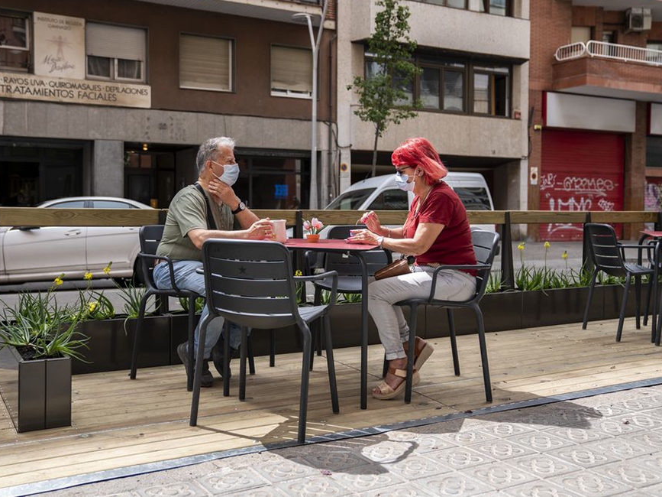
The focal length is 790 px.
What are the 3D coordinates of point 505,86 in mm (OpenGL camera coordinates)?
(5922, 5494, -26769)

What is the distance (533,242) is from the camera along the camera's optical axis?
8654 mm

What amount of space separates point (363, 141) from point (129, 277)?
12602 mm

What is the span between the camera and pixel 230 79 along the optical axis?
21.5 meters

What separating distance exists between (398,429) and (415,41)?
20613 mm

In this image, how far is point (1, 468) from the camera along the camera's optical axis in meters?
3.64

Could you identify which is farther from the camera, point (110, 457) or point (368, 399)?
point (368, 399)

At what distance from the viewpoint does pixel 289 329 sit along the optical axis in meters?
6.39

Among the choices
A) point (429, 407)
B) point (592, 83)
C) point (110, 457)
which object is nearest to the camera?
point (110, 457)

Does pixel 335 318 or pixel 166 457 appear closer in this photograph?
pixel 166 457

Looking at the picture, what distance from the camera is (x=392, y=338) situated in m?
4.99

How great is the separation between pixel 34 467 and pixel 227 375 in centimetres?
162

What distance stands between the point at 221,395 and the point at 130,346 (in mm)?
1048

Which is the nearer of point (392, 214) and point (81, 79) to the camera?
point (392, 214)

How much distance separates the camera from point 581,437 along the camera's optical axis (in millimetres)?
4137

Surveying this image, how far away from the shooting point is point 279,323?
4.19m

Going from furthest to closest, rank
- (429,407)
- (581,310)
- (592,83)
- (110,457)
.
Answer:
(592,83) > (581,310) > (429,407) > (110,457)

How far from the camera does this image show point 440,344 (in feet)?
22.5

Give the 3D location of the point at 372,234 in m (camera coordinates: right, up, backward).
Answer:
(0.26, 0.09, -4.78)

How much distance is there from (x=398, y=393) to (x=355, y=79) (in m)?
18.1

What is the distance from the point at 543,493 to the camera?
3.37 m

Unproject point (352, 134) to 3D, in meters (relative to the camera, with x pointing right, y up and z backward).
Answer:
(0.63, 3.38, -23.30)

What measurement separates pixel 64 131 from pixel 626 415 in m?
17.0
